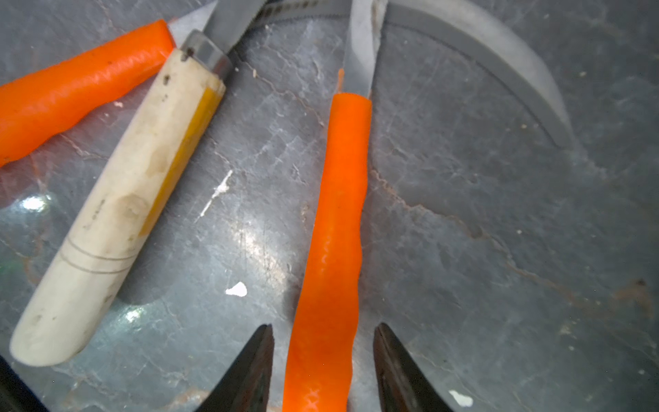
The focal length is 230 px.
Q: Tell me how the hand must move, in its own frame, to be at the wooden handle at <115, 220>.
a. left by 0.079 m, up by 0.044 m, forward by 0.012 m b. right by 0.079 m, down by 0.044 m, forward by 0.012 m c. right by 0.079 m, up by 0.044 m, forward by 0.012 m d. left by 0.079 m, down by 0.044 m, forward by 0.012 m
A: a
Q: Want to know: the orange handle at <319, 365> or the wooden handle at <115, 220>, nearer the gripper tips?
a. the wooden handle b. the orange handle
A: b
